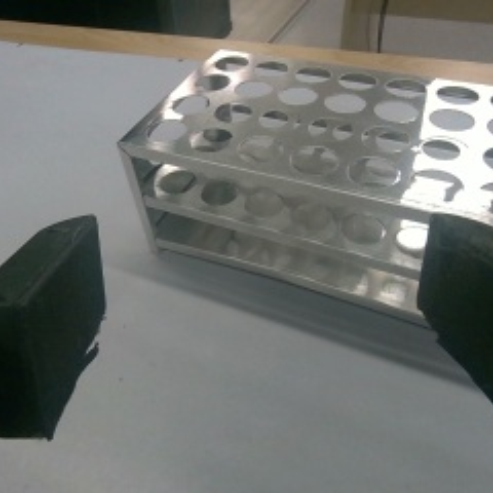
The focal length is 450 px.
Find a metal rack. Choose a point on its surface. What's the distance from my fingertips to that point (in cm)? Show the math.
Where the fingertips would meet: pixel (265, 272), depth ≈ 11.2 cm
Metal rack: pixel (411, 163), depth ≈ 17.2 cm
Ahead = object depth - fingertip depth = 17.2 - 11.2 = 6.0 cm
Right of the fingertips ≈ 6.2 cm
Down from the fingertips ≈ -3.9 cm
Total distance = √(ahead² + right² + down²) = √(6.0² + 6.2² + (-3.9)²) = 9.5 cm
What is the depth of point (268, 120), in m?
0.204
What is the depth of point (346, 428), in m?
0.177
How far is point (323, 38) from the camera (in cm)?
211.7
